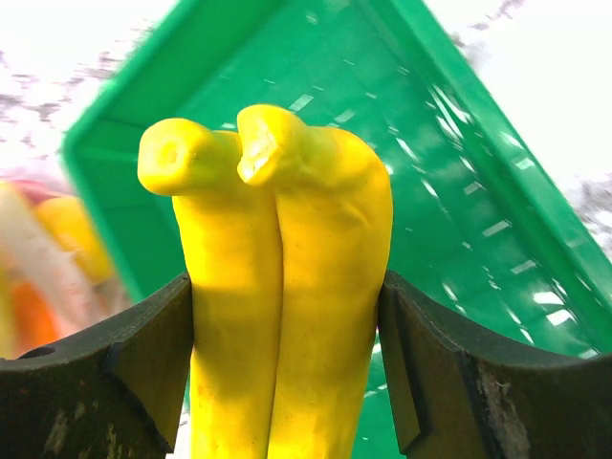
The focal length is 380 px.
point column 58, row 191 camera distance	36.5 cm
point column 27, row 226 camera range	26.3 cm
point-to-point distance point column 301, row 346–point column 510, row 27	21.0 cm
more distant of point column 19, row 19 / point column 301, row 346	Point column 19, row 19
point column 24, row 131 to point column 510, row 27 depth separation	17.3 cm
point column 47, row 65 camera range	35.8 cm
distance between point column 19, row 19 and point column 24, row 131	10.8 cm
